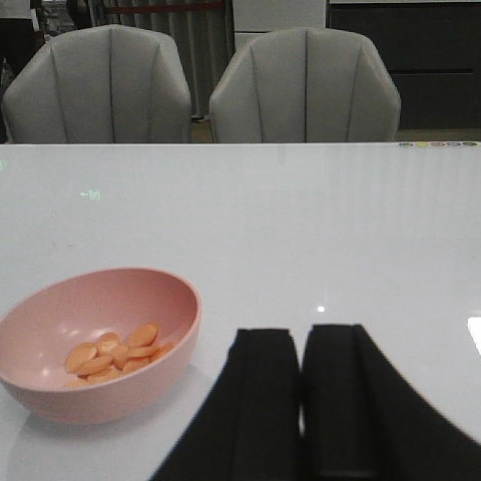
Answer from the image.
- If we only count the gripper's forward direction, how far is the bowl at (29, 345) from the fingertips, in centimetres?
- 18.2 centimetres.
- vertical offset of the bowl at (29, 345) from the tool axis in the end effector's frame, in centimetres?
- 11.7 centimetres down.
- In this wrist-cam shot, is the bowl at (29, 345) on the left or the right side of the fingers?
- Left.
